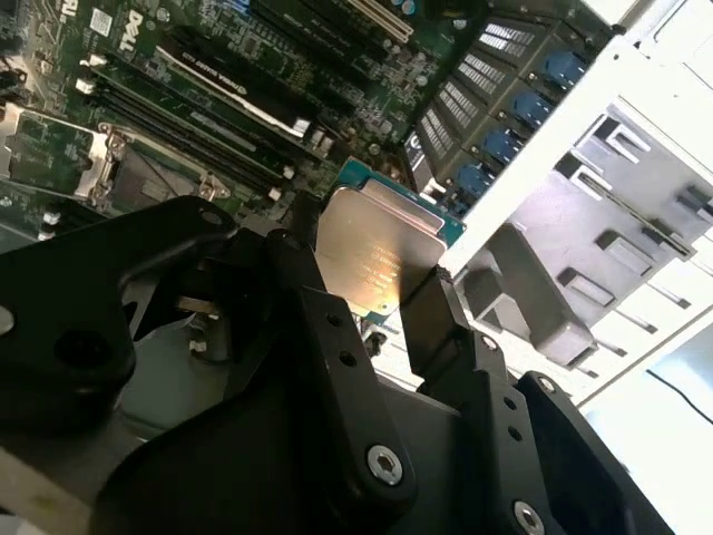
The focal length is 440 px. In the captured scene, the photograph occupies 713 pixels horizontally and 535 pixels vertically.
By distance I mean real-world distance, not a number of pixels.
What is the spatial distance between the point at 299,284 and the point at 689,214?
41.7cm

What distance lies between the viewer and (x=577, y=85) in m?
0.165

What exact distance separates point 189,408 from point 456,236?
0.892ft

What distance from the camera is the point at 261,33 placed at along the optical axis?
0.289 m

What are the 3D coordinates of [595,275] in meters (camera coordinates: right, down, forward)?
(0.227, 0.009, 0.414)

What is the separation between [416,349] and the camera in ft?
0.458

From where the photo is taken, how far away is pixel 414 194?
134 millimetres

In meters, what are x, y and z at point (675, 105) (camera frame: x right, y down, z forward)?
(0.250, -0.126, 0.341)

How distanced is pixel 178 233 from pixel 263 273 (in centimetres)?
2.2

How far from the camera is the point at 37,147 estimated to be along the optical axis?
33.1 centimetres

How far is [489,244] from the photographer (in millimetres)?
398

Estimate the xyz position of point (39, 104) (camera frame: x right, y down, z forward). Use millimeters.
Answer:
(-228, -117, 314)

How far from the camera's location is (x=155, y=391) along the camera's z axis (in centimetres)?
32.7

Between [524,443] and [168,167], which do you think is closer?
[524,443]

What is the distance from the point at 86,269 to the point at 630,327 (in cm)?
51.5

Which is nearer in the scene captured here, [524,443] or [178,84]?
[524,443]

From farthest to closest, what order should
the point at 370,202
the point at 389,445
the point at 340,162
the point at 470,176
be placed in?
the point at 340,162 > the point at 470,176 > the point at 370,202 > the point at 389,445

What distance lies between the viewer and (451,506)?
0.069 metres

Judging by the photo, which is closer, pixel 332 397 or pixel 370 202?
pixel 332 397

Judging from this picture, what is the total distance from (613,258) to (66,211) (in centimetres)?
47.5

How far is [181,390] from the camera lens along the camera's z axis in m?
0.340

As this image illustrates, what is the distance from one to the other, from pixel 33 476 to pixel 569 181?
39.1cm

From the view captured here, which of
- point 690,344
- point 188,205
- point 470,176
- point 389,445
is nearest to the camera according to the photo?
point 389,445
